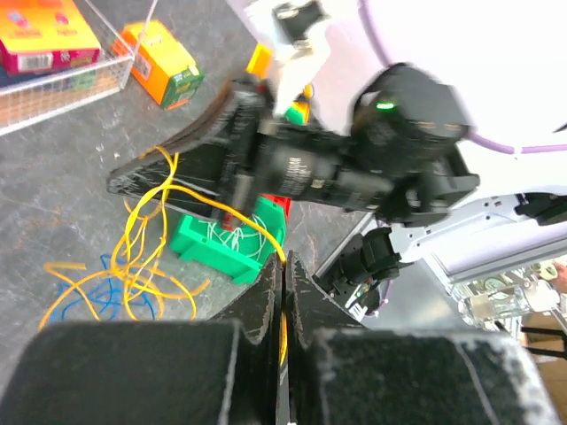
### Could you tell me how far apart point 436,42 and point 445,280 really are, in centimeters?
roughly 57.5cm

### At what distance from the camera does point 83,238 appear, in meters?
The depth is 0.445m.

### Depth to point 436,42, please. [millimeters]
Close to 700mm.

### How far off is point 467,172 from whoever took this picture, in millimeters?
Point 467,172 sits about 292mm away.

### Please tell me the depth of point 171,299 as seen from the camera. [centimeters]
I'd say 47.8cm.

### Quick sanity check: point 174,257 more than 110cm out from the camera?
No

